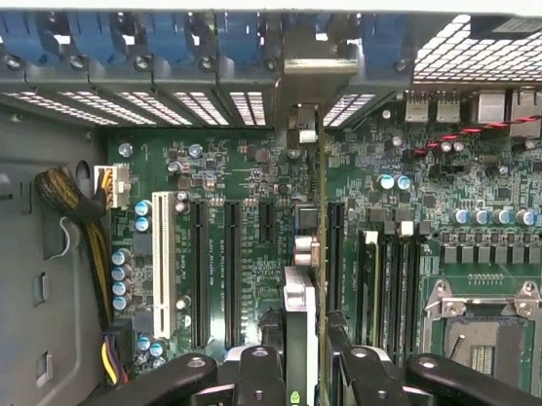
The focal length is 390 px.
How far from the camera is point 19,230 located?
16.3 cm

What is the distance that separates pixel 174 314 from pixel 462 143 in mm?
198

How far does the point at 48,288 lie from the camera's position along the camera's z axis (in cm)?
18.2

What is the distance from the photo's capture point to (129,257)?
0.764ft

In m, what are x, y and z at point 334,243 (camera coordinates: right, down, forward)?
(0.038, 0.024, 0.229)

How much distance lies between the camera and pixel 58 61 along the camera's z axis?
11.9cm

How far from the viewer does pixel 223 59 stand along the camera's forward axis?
12.0 centimetres

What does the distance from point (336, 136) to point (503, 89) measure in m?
0.09

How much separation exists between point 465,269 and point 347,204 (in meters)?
0.08

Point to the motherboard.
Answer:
[213,164]

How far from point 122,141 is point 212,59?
0.13 metres

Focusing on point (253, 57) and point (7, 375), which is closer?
point (253, 57)

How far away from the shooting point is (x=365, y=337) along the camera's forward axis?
0.23 m

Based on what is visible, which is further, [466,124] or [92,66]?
[466,124]

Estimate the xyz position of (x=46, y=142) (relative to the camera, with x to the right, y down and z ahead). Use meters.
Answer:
(-0.105, -0.028, 0.181)

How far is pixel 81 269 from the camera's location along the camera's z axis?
0.704 feet

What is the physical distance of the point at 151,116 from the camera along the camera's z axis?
0.19 metres
